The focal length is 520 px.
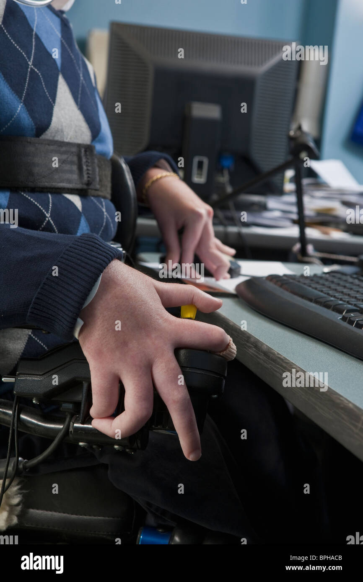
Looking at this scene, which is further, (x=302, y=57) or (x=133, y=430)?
(x=302, y=57)

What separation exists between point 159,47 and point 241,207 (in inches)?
21.8

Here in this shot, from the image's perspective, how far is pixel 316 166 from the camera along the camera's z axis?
2463mm

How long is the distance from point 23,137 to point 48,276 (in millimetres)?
246

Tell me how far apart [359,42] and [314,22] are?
0.40m

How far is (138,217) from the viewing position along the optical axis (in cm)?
147

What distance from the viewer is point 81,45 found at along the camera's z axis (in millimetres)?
3650

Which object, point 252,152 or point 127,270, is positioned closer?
point 127,270

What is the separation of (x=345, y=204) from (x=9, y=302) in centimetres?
163

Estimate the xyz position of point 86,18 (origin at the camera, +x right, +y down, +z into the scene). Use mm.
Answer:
(-653, -1879, 3559)

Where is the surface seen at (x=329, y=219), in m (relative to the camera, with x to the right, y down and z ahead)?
(0.48, -0.23, 1.66)

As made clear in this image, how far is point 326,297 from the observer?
62 centimetres

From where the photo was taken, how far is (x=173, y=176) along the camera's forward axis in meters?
1.00

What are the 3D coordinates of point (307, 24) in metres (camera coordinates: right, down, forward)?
(0.95, -2.00, 3.89)

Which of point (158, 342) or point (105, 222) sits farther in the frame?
point (105, 222)

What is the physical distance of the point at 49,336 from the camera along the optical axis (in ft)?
2.05

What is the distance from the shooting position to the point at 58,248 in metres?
0.49

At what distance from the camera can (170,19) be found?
3.70 m

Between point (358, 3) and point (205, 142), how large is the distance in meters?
2.73

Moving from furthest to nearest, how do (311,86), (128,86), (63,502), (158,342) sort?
(311,86), (128,86), (63,502), (158,342)

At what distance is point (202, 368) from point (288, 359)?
0.08 metres

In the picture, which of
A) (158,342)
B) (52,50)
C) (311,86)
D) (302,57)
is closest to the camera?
(158,342)

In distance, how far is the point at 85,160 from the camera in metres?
0.70
